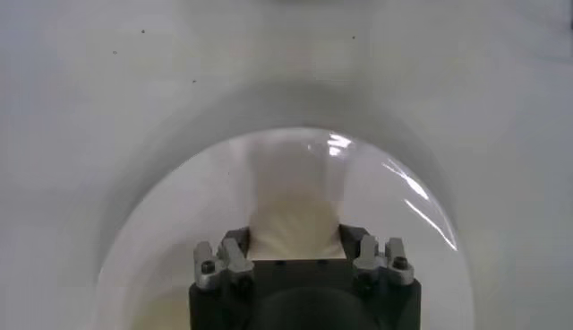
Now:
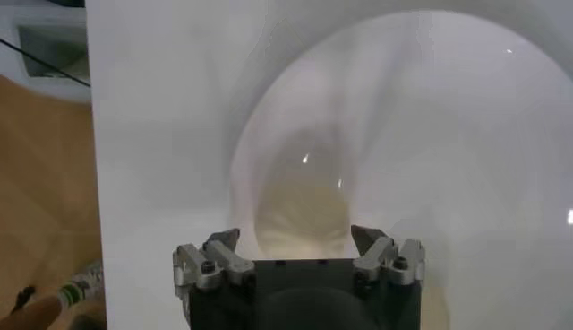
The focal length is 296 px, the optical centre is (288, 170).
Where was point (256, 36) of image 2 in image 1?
[129, 148]
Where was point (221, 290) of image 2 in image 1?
on the gripper
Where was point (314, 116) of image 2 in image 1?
[192, 224]
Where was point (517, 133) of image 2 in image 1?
[391, 223]
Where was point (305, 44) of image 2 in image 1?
[181, 153]
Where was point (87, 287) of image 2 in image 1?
out of view
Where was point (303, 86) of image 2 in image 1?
[176, 198]
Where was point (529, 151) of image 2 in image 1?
[404, 238]
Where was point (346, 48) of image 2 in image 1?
[216, 159]
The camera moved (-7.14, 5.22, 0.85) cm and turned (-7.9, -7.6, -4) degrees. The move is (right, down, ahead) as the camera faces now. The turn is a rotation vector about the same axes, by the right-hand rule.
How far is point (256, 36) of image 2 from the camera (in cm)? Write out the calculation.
Same point in image 1: (129, 148)
Lens distortion: small
With the camera's turn undone = (129, 148) rotated by (7.9, 7.6, 4) degrees = (177, 99)
Disparity in x = 177 - 256 = -79 px
Pixels from centre = 177 - 288 = -111 px
Depth = (focal length * move right - pixels from centre * move ahead) / disparity = (296 * (-7.14) - (-111) * 0.85) / (-79) = (-2113.44 - (-94.35)) / (-79) = -2019.09 / (-79) = 25.6 cm
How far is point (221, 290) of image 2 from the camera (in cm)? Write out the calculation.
Same point in image 1: it moves with the camera, so can't triangulate
Estimated depth ≈ 14.4 cm
